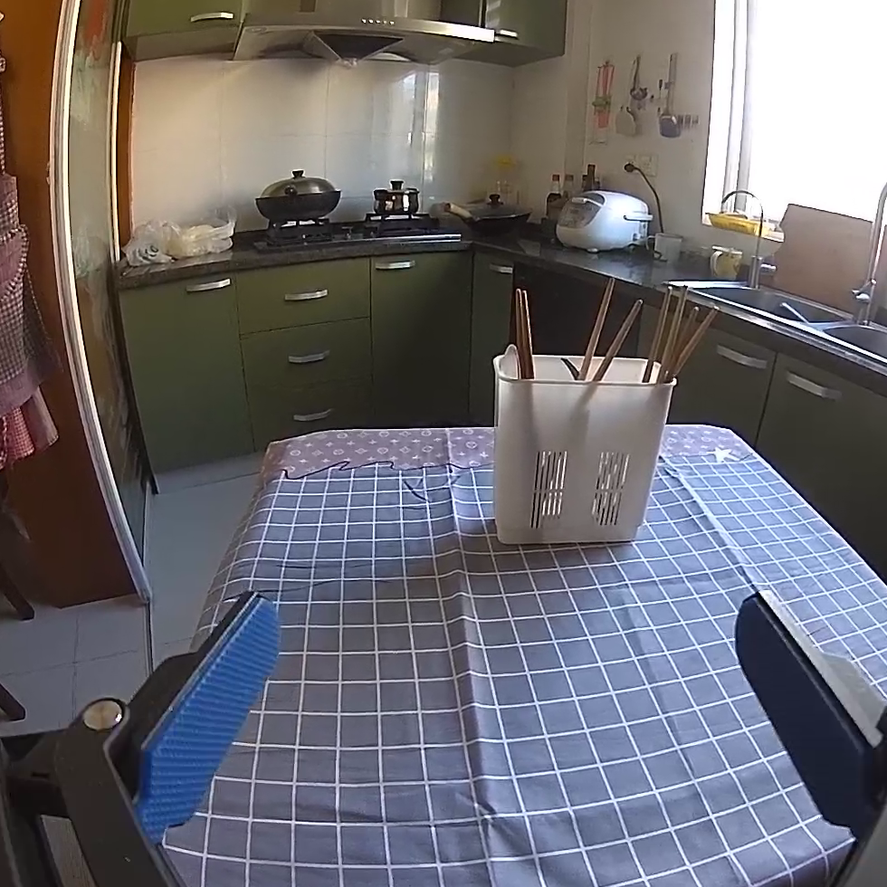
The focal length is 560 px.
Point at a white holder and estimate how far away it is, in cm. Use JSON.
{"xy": [584, 459], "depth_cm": 45.3}
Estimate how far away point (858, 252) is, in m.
1.234
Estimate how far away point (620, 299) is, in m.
1.358
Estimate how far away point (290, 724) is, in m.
0.303
